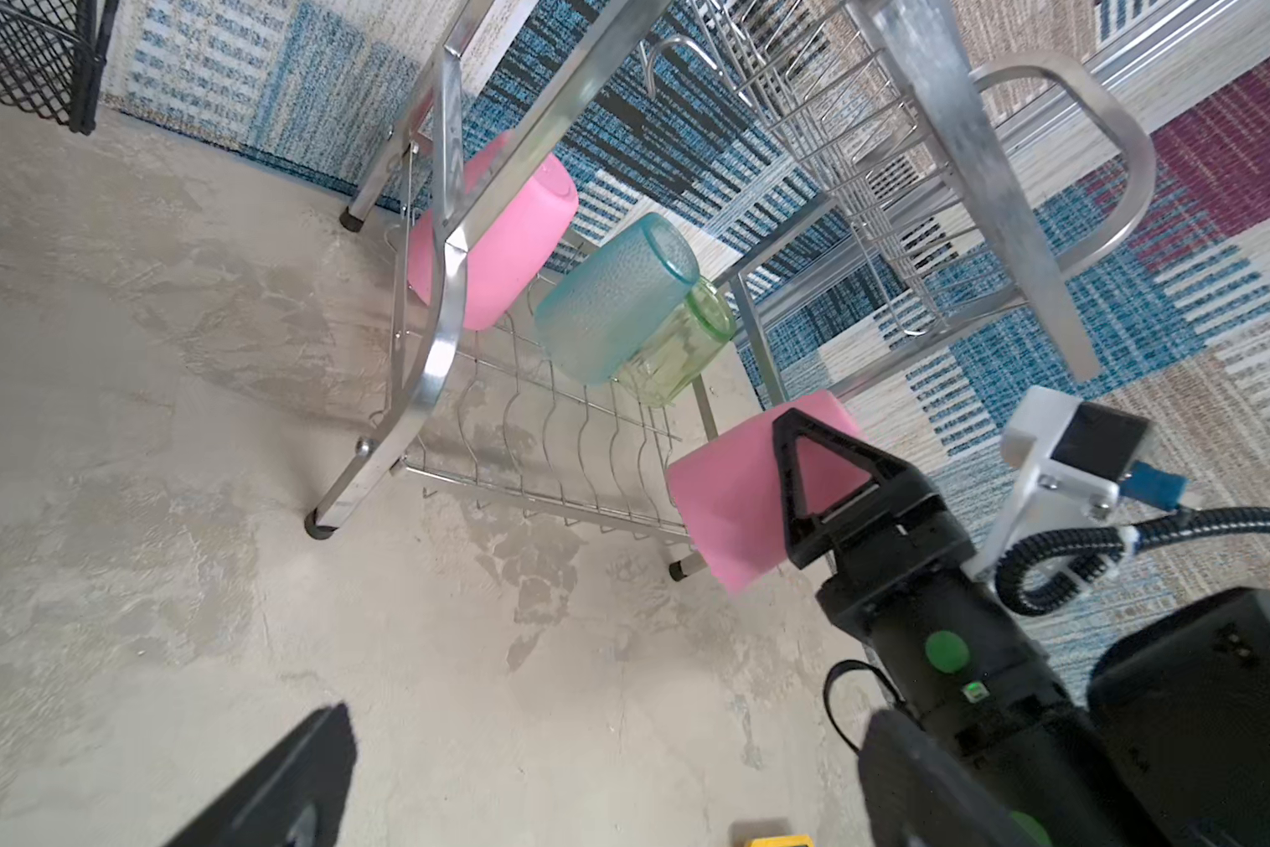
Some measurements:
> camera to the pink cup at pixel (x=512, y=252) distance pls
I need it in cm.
34.3
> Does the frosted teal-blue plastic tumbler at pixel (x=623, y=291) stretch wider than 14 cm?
No
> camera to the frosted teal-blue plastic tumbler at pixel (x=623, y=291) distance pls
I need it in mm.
392
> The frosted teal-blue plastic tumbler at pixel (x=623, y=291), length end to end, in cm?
12.8
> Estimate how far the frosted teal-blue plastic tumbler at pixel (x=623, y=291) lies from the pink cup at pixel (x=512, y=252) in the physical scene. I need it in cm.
8.6
